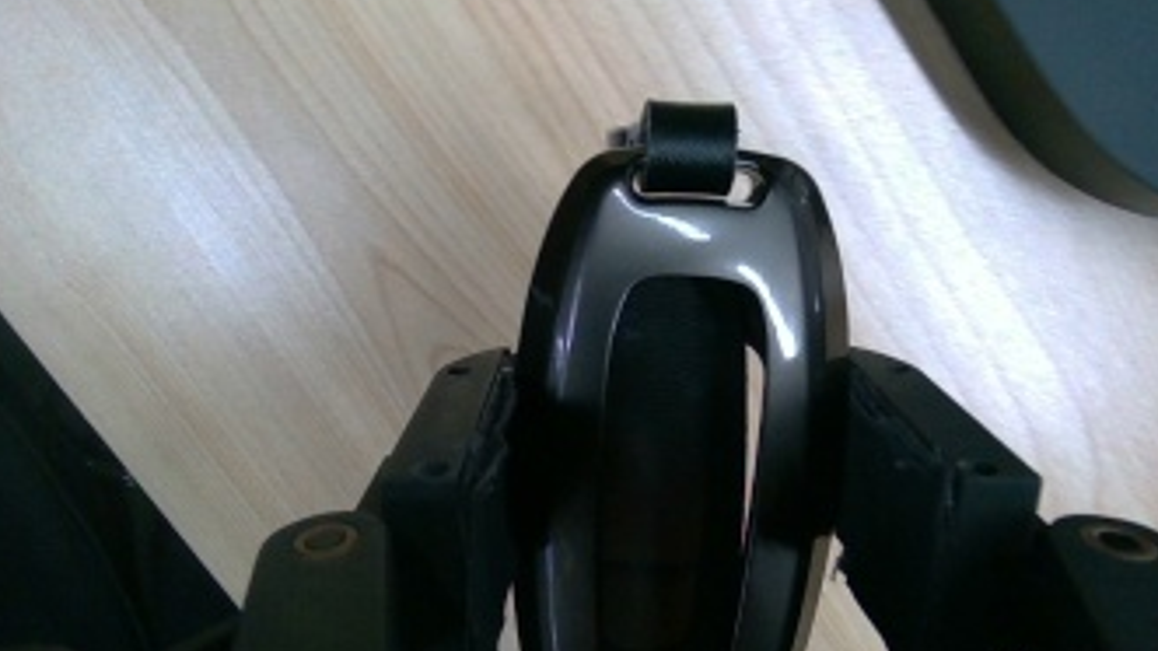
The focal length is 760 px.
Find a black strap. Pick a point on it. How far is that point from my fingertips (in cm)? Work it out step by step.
Where the fingertips would meet: pixel (663, 422), depth: about 11.2 cm
Black strap: pixel (683, 134), depth: about 8.7 cm
Forward = object depth - fingertip depth = 8.7 - 11.2 = -2.5 cm
Right of the fingertips: about 0.0 cm
Down from the fingertips: about -3.5 cm
Distance = sqrt(forward^2 + right^2 + down^2) = sqrt((-2.5)^2 + 0.0^2 + (-3.5)^2) = 4.3 cm
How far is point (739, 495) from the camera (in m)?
0.096
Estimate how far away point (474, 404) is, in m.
0.088
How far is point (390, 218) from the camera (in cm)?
20.3
